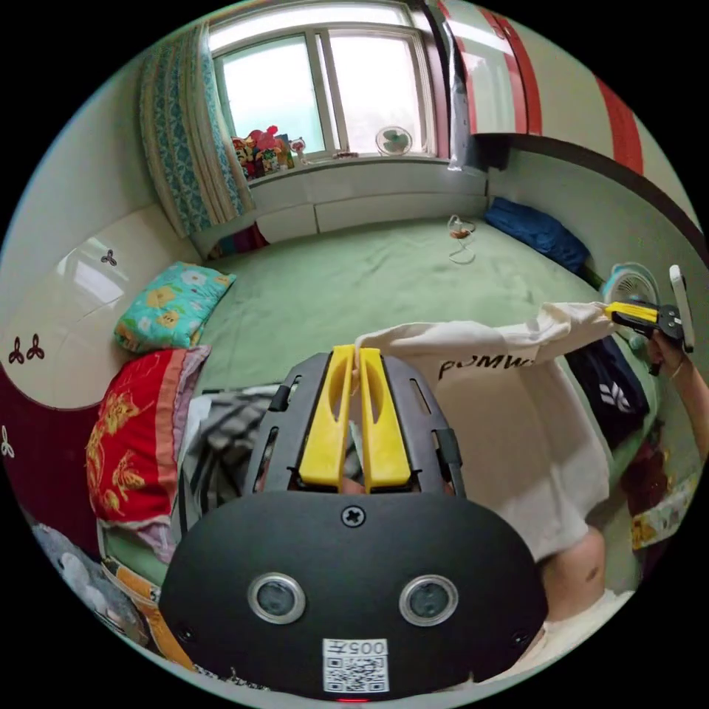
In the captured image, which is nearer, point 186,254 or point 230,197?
point 230,197

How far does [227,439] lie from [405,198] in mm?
1580

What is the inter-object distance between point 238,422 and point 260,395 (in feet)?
0.31

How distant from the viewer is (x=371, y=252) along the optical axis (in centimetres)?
89.9

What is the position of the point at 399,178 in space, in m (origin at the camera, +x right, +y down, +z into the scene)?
(0.278, -1.190, 1.024)

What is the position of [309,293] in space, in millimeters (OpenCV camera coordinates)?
(-170, -244, 714)

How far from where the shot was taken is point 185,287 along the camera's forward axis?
65.6 cm

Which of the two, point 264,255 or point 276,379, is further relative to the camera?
point 264,255

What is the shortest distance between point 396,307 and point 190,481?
63.4 cm

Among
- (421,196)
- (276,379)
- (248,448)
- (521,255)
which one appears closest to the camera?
(248,448)

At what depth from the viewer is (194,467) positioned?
240 millimetres

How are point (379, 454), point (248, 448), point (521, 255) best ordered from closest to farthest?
point (379, 454)
point (248, 448)
point (521, 255)

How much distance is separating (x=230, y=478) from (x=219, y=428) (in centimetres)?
8.5

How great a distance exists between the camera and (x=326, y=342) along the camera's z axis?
53.5 cm

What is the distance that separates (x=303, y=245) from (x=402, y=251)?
585mm

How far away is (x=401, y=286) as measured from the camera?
0.68 meters

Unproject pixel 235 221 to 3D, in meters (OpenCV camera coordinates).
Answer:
(-0.783, -0.900, 1.027)

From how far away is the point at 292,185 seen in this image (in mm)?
956

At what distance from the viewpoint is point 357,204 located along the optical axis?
1118 mm

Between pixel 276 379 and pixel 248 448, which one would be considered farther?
pixel 276 379

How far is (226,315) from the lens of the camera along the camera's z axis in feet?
2.35

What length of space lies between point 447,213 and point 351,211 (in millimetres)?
718

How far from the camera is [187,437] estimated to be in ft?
0.97
